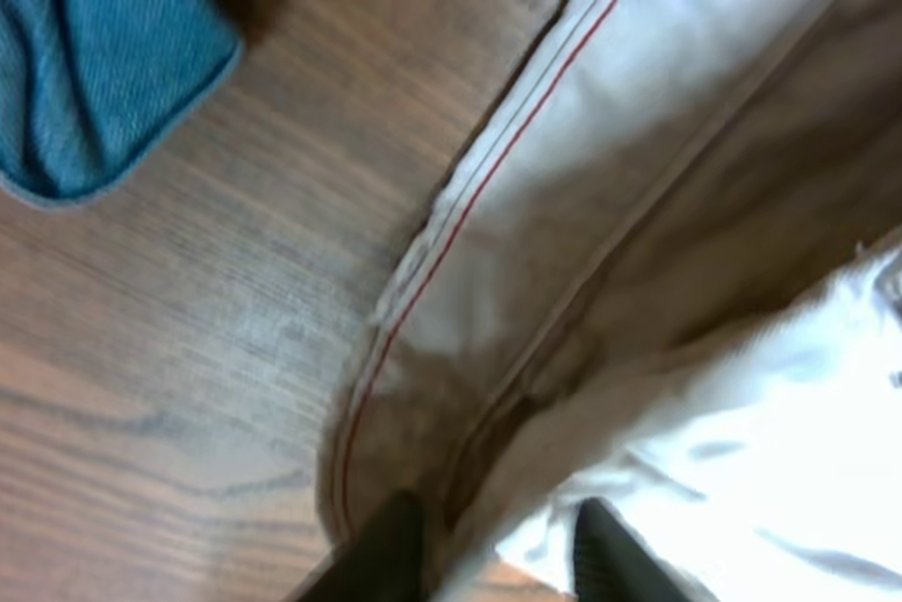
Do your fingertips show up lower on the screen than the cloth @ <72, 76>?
Yes.
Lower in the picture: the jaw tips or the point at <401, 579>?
The point at <401, 579> is lower in the picture.
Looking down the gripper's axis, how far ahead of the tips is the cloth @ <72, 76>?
About 24 millimetres along the axis.
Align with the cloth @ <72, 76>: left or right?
Left for the cloth @ <72, 76>.
